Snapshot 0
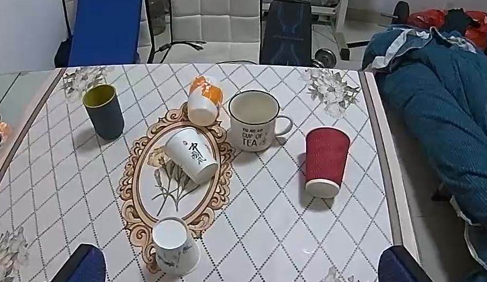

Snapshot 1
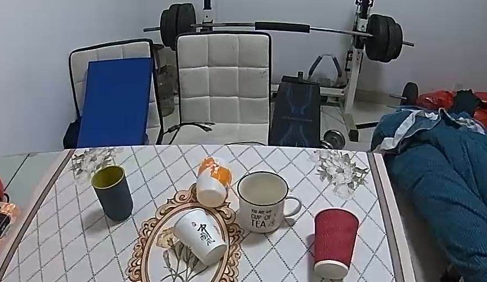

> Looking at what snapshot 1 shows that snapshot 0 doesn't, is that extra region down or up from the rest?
Up.
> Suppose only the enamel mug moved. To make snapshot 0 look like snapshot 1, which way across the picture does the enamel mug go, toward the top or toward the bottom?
Toward the bottom.
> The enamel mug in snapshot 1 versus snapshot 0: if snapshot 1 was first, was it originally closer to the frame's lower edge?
Yes.
